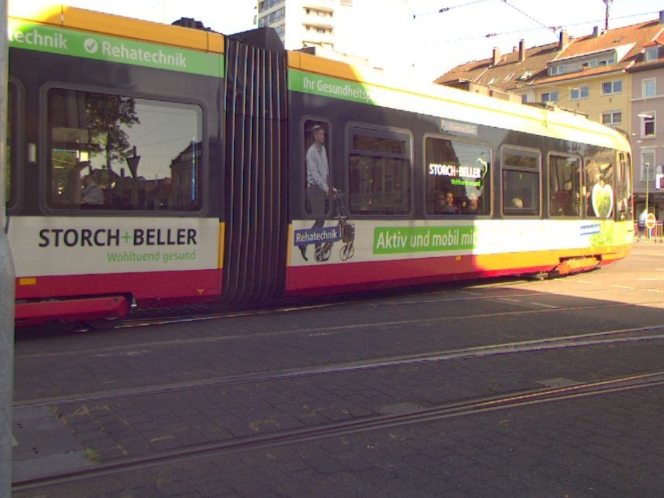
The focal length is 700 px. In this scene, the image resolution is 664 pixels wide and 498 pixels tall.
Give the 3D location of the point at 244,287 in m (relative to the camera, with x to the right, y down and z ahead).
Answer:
(-1.06, 0.43, 8.27)

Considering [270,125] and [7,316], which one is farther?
[270,125]

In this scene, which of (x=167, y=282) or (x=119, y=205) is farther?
(x=167, y=282)

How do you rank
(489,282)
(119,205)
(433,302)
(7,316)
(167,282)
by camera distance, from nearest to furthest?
1. (7,316)
2. (119,205)
3. (167,282)
4. (433,302)
5. (489,282)

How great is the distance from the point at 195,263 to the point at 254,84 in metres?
2.20

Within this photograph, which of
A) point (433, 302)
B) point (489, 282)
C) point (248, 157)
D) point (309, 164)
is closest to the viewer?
point (248, 157)

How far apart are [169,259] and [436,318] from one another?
3.16 m

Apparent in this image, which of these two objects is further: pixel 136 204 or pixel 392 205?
pixel 392 205

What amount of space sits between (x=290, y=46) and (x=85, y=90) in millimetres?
3279

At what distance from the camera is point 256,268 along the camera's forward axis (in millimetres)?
8456

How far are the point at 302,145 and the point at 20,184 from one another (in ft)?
11.7

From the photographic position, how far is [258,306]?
355 inches

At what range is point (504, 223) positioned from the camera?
12741 millimetres

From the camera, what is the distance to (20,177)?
6456 mm

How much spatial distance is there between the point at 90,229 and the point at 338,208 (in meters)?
3.45

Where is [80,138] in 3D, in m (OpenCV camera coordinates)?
(-2.53, -1.06, 6.78)

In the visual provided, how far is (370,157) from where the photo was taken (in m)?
10.3

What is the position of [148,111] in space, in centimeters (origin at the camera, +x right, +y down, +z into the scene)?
(-260, -187, 958)

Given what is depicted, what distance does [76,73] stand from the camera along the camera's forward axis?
681 cm

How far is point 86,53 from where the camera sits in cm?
681

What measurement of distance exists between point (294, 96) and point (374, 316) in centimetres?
282

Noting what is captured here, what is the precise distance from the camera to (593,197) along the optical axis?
1570cm

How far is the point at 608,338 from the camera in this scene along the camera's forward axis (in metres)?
7.55
